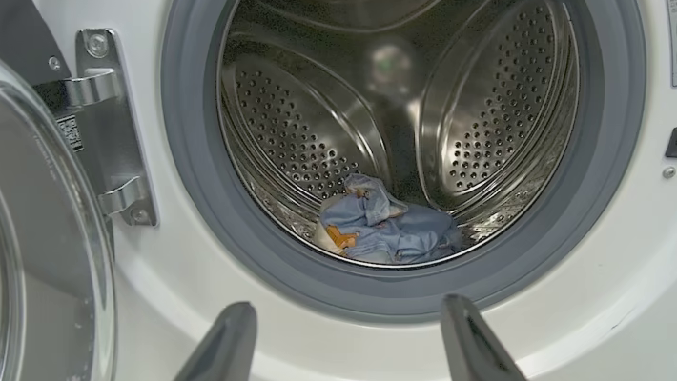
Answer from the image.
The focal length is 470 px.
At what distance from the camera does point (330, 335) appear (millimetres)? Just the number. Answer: 389
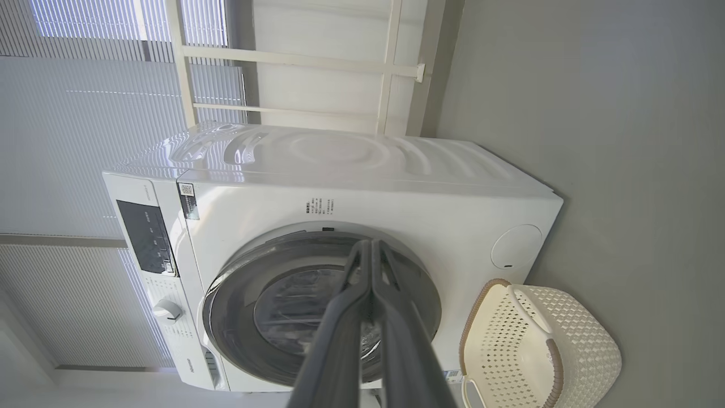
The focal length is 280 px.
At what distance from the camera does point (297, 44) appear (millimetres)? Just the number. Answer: 983
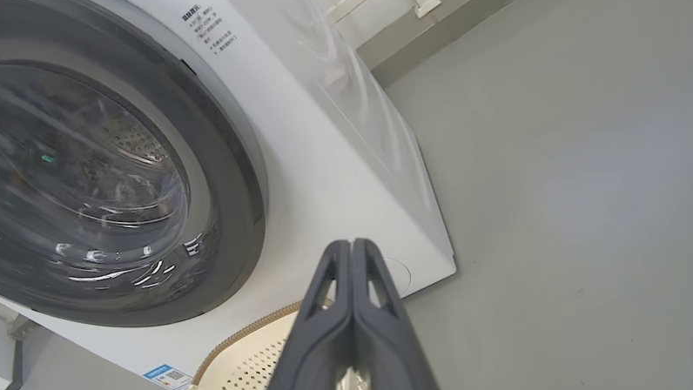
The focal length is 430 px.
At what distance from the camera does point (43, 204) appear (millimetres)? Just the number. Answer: 547
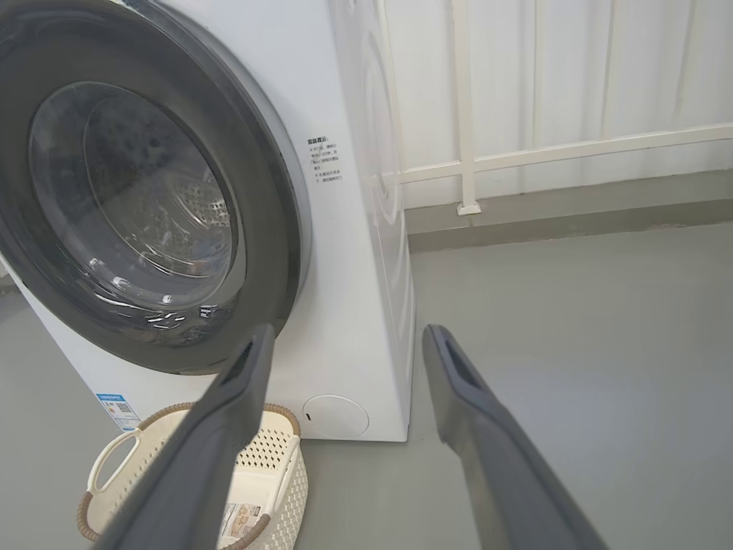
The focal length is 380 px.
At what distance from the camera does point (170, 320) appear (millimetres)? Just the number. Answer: 496
